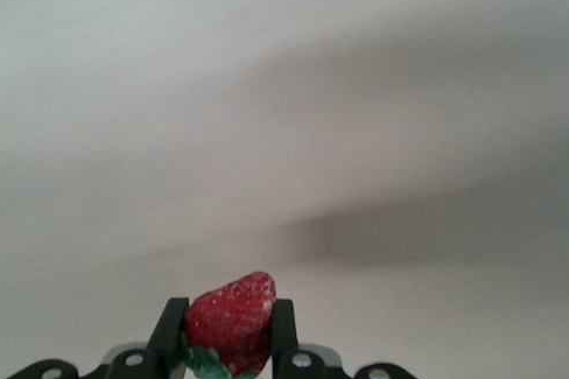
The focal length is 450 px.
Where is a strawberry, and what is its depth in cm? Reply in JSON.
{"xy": [226, 322], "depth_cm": 13.5}
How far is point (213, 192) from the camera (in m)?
0.228
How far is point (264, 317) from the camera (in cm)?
13.8
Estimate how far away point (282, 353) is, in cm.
12.2
